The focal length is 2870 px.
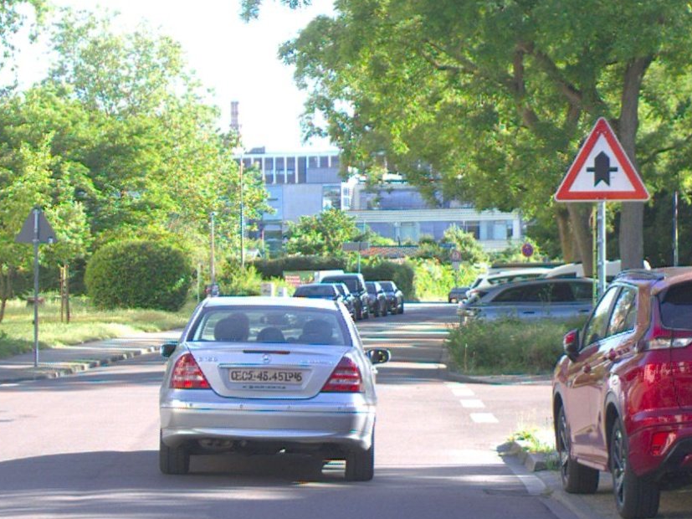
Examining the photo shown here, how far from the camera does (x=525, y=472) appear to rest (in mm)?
24223

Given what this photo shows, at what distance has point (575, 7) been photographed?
47.5 metres

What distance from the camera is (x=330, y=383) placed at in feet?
69.7

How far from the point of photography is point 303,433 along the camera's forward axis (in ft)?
69.4

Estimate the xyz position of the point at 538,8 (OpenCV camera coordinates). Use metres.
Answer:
(3.24, -4.19, 48.55)

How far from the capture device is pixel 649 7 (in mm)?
47119

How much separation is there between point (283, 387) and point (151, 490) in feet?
4.06

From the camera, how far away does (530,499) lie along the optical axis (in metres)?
21.3

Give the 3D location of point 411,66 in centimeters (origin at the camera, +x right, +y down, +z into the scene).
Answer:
(147, -432, 6469)

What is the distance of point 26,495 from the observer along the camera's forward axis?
21.0 m

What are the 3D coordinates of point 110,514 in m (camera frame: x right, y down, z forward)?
(-1.57, 1.69, 19.08)

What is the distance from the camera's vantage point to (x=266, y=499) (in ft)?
67.2

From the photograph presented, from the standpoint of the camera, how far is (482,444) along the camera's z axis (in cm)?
2763
